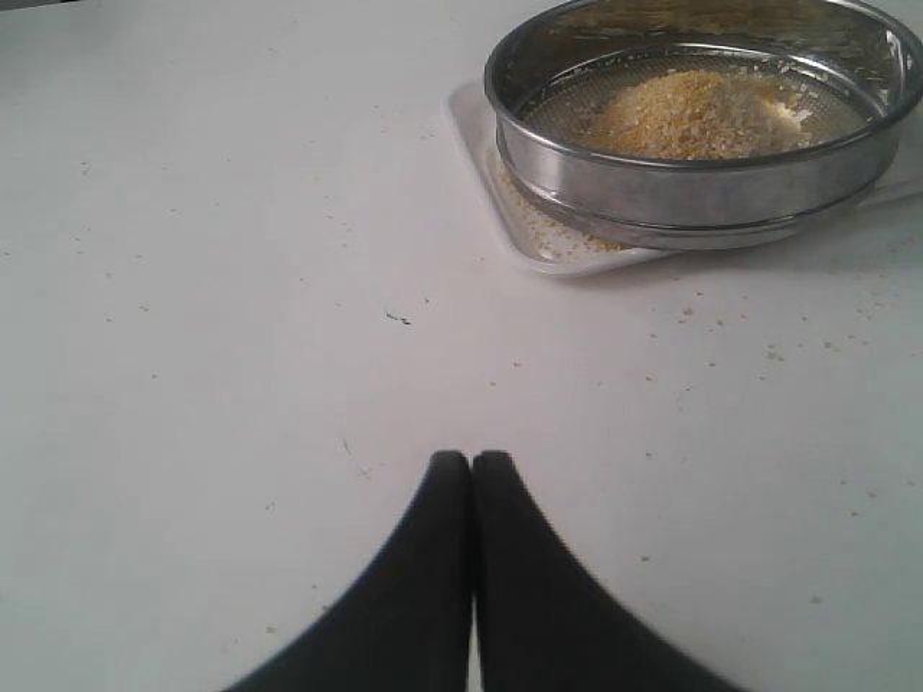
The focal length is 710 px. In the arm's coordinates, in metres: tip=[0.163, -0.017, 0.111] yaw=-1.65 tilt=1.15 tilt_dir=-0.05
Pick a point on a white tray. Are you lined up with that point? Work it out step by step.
White tray: pixel (540, 244)
Where the gripper would land if lowered straight down: below the picture
Gap right in the picture ≈ 0.031 m
Gap up in the picture ≈ 0.211 m
Picture right, in the arm's axes = (cos(yaw), sin(yaw)) = (cos(-1.65), sin(-1.65)) = (-0.079, -0.997)
Picture up, in the arm's axes = (-sin(yaw), cos(yaw)) = (0.997, -0.079)
Move = gap right × picture right + gap up × picture up = 0.031 × (-0.079, -0.997) + 0.211 × (0.997, -0.079) = (0.208, -0.048) m
Target = tip + move = (0.163, -0.017) + (0.208, -0.048) = (0.371, -0.065) m
Distance to move = √(0.208² + (-0.048)²) = 0.213 m
Lined up (within 0.02 m)? 0.213 ≥ 0.02, so no
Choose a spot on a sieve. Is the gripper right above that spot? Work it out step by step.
Sieve: pixel (844, 61)
Where the gripper would land if lowered straight down: below the picture
Gap right in the picture ≈ 0.203 m
Gap up in the picture ≈ 0.312 m
Picture right, in the arm's axes = (cos(yaw), sin(yaw)) = (cos(-1.65), sin(-1.65)) = (-0.079, -0.997)
Picture up, in the arm's axes = (-sin(yaw), cos(yaw)) = (0.997, -0.079)
Move = gap right × picture right + gap up × picture up = 0.203 × (-0.079, -0.997) + 0.312 × (0.997, -0.079) = (0.295, -0.227) m
Target = tip + move = (0.163, -0.017) + (0.295, -0.227) = (0.458, -0.244) m
Distance to move = √(0.295² + (-0.227)²) = 0.372 m
Lined up (within 0.02 m)? 0.372 ≥ 0.02, so no
